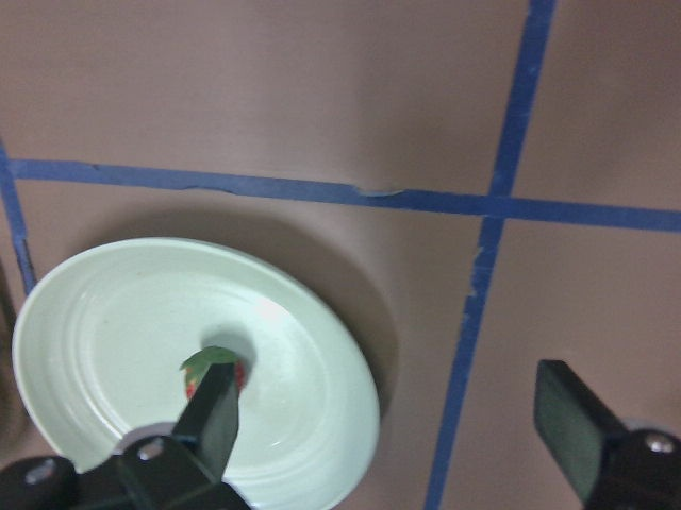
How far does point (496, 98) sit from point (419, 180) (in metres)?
0.045

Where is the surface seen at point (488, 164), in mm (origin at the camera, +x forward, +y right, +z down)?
(208, 59, -38)

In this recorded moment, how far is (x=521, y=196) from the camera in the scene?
0.698ft

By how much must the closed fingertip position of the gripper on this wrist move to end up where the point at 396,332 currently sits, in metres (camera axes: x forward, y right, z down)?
(0.093, 0.013, 0.001)

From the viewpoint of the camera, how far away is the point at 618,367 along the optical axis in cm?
24.5

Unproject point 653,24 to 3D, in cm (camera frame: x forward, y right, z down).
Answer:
(17.9, 11.0, -8.3)

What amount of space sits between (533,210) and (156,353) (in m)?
0.206

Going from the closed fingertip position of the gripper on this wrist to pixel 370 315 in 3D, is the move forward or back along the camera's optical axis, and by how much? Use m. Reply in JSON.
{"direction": "forward", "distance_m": 0.090}

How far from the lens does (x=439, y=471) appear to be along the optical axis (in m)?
0.292

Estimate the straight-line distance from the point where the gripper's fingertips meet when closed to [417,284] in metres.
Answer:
0.085

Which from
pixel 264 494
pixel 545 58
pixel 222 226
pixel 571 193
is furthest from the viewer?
pixel 264 494

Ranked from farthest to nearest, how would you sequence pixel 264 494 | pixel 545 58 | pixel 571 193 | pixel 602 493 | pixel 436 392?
pixel 264 494, pixel 436 392, pixel 571 193, pixel 545 58, pixel 602 493

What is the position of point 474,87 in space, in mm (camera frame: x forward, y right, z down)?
(196, 49, -65)

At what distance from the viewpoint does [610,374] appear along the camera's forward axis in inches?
9.74

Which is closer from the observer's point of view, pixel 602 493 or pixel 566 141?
pixel 602 493

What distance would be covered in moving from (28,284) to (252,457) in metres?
0.159

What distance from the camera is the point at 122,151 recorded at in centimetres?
22.7

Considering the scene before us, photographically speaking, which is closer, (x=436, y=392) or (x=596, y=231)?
(x=596, y=231)

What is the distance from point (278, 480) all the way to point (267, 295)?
12.9 centimetres

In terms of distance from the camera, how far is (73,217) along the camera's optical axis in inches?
9.68

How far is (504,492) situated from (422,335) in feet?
0.400

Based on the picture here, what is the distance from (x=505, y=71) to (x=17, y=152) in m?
0.223

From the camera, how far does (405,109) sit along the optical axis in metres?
0.203

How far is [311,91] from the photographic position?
0.672ft

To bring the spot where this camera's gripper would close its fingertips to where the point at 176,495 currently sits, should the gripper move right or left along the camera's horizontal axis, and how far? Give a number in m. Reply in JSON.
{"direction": "left", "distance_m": 0.039}

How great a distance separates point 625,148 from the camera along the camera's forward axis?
0.199m
